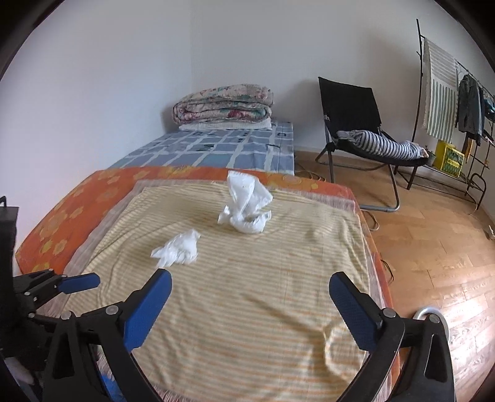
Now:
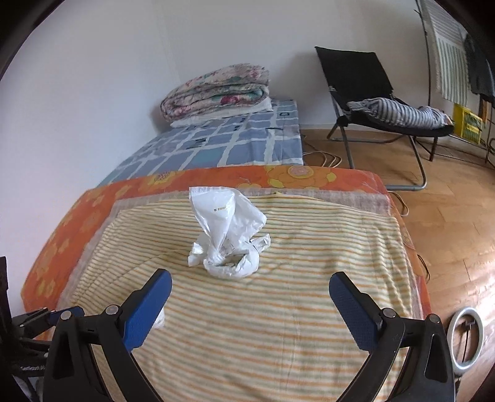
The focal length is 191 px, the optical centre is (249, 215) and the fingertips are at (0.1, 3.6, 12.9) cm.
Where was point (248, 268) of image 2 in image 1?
[259, 225]
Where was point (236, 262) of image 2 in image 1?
[252, 220]
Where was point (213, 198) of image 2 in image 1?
[242, 180]
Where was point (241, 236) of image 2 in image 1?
[256, 205]
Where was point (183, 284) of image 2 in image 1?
[209, 237]
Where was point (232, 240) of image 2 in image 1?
[250, 207]
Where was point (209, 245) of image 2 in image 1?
[235, 209]
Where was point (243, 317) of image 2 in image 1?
[253, 256]
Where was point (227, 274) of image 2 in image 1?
[246, 226]
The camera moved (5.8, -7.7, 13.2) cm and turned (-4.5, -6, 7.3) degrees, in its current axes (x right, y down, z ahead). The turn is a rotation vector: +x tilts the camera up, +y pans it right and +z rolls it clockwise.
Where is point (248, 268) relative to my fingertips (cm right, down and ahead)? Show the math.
Match in image 1: (259, 225)
Lens distortion: small
Corrected for the turn = (259, 225) rotated by (4.5, 6, -7.3) degrees = (279, 207)
Shift in y = 207 - 268 = -61 px
Pixels from centre = 207 - 215 = -8 px
Depth = (focal length * move down - pixels from centre * move ahead) / shift = (191 * (-7.7) - (-8) * 13.2) / (-61) = (-1470.7 - (-105.6)) / (-61) = -1365.1 / (-61) = 22.4 cm
Right of the camera ≈ -0.1 cm
Down from the camera ≈ 6.4 cm
From the fingertips = (right, down, depth) - fingertips = (-0.1, 6.4, 22.4) - (0.1, 3.6, 12.9) = (-0.2, 2.8, 9.5) cm
Would closing now pinch that exact spot? no
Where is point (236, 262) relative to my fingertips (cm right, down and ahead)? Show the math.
Match in image 1: (252, 220)
Lens distortion: small
Corrected for the turn = (252, 220) rotated by (4.5, 6, -7.3) degrees = (272, 203)
Shift in y = 203 - 262 = -59 px
Pixels from centre = 203 - 215 = -12 px
Depth = (focal length * move down - pixels from centre * move ahead) / shift = (191 * (-7.7) - (-12) * 13.2) / (-59) = (-1470.7 - (-158.4)) / (-59) = -1312.3 / (-59) = 22.2 cm
Right of the camera = (x - centre x) * depth / focal length = (236 - 249) * 22.2 / 191 = -1.5 cm
Down from the camera = (y - centre y) * depth / focal length = (262 - 215) * 22.2 / 191 = 5.5 cm
From the fingertips = (right, down, depth) - fingertips = (-1.5, 5.5, 22.2) - (0.1, 3.6, 12.9) = (-1.6, 1.9, 9.3) cm
Would closing now pinch that exact spot? no
